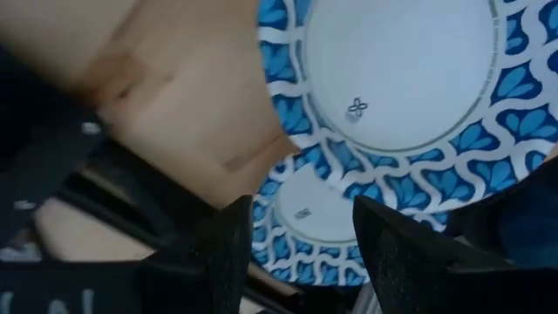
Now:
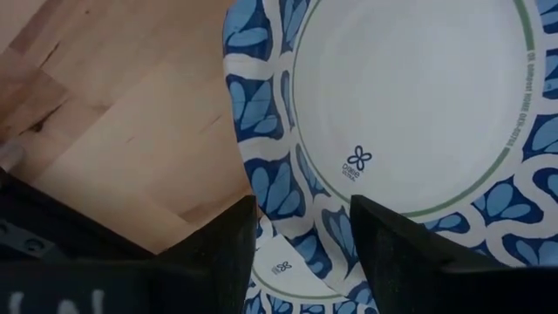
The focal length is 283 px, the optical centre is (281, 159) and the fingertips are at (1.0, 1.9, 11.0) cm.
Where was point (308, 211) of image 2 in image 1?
[315, 133]
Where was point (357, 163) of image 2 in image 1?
[356, 111]
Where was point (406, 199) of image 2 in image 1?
[398, 138]
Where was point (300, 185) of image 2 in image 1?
[309, 117]
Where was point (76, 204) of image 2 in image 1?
[148, 157]
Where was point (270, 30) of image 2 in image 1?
[287, 11]
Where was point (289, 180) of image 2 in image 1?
[301, 112]
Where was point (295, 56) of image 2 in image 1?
[305, 28]
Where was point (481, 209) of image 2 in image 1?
[455, 145]
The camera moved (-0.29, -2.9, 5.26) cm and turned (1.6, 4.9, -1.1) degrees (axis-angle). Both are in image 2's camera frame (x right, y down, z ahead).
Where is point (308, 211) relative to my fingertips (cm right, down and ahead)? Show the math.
Match in image 1: (315, 133)
Lens distortion: small
Corrected for the turn = (315, 133) rotated by (-1.6, -4.9, 1.1) degrees = (291, 142)
Shift in y = 142 - 211 = -69 px
Pixels from centre = 142 - 159 = -17 px
Depth = (focal length × move down - pixels from centre × move ahead) / shift = (283 × (-2.9) - (-17) × 5.26) / (-69) = (-820.7 - (-89.42)) / (-69) = -731.28 / (-69) = 10.6 cm
Right of the camera = (x - centre x) × depth / focal length = (308 - 281) × 10.6 / 283 = 1.0 cm
Down from the camera = (y - centre y) × depth / focal length = (211 - 159) × 10.6 / 283 = 1.9 cm
From the fingertips = (right, down, depth) - fingertips = (1.0, 1.9, 10.6) - (1.0, 1.9, 11.0) = (0.0, 0.0, -0.4) cm
Between the fingers? yes
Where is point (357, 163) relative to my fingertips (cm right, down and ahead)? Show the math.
Match in image 1: (356, 111)
Lens distortion: small
Corrected for the turn = (356, 111) rotated by (-1.6, -4.9, 1.1) degrees = (331, 121)
Shift in y = 121 - 163 = -42 px
Pixels from centre = 121 - 159 = -38 px
Depth = (focal length × move down - pixels from centre × move ahead) / shift = (283 × (-2.9) - (-38) × 5.26) / (-42) = (-820.7 - (-199.88)) / (-42) = -620.82 / (-42) = 14.8 cm
Right of the camera = (x - centre x) × depth / focal length = (357 - 281) × 14.8 / 283 = 4.0 cm
Down from the camera = (y - centre y) × depth / focal length = (163 - 159) × 14.8 / 283 = 0.2 cm
From the fingertips = (right, down, depth) - fingertips = (4.0, 0.2, 14.8) - (1.0, 1.9, 11.0) = (3.0, -1.7, 3.8) cm
Between the fingers? no
